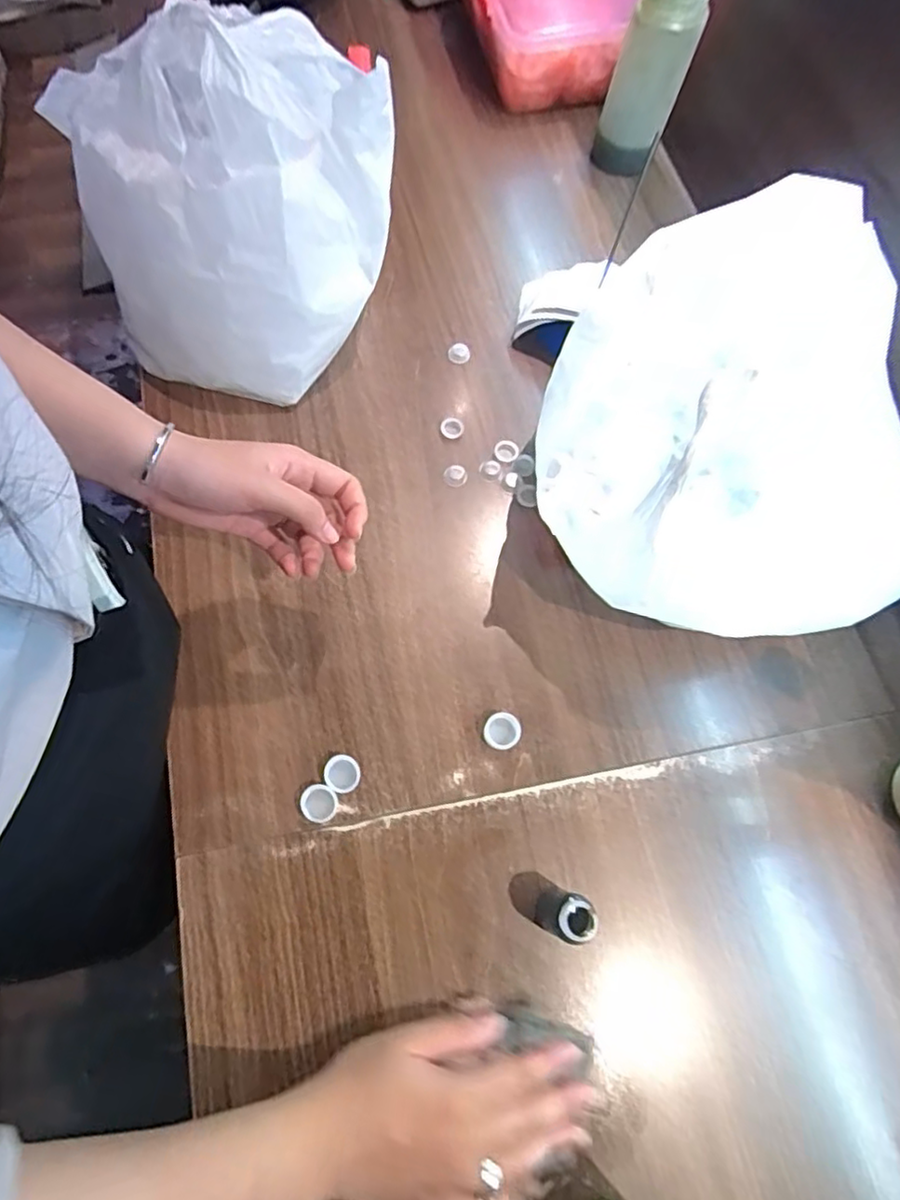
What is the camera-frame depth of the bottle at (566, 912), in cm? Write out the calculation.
Edges: (534, 916), (597, 916)
Real size across the view ~ 4.1 cm
Apparent size = 597 - 534 = 63 px
Focal length ~ 640 px
Distance = focal length * real size / apparent size = 640 * 4.1 / 63 = 41.7 cm
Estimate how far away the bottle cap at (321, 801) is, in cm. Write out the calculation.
Edges: (318, 782), (318, 825)
Real size across the view ~ 3.1 cm
Apparent size = 825 - 782 = 43 px
Distance = focal length * real size / apparent size = 640 * 3.1 / 43 = 46.1 cm
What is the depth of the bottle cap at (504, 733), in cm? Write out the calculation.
Edges: (481, 731), (522, 731)
Real size across the view ~ 3.1 cm
Apparent size = 522 - 481 = 41 px
Distance = focal length * real size / apparent size = 640 * 3.1 / 41 = 48.4 cm
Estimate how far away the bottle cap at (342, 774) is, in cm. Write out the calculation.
Edges: (342, 753), (342, 795)
Real size across the view ~ 3.1 cm
Apparent size = 795 - 753 = 42 px
Distance = focal length * real size / apparent size = 640 * 3.1 / 42 = 47.2 cm
